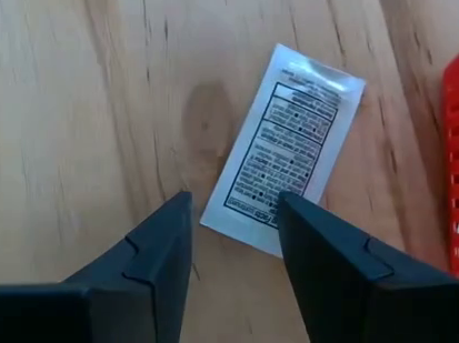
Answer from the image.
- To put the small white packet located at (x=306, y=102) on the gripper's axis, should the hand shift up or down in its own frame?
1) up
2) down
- 1)
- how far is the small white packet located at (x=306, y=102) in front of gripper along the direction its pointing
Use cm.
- 2.6 centimetres
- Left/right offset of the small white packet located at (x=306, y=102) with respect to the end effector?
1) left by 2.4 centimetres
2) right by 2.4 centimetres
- 2)
